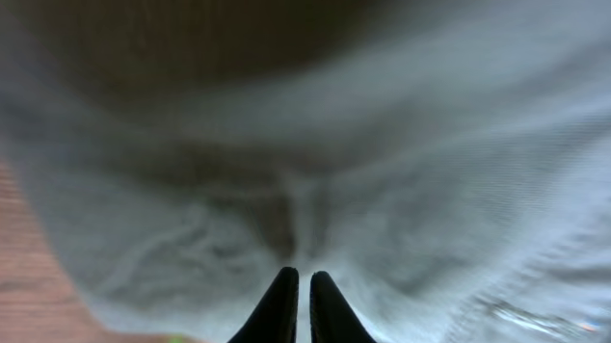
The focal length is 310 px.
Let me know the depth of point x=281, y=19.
87mm
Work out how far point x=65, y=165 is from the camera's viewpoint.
112mm
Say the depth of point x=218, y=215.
138mm
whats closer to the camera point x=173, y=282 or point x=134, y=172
point x=134, y=172
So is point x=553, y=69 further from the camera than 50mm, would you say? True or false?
true
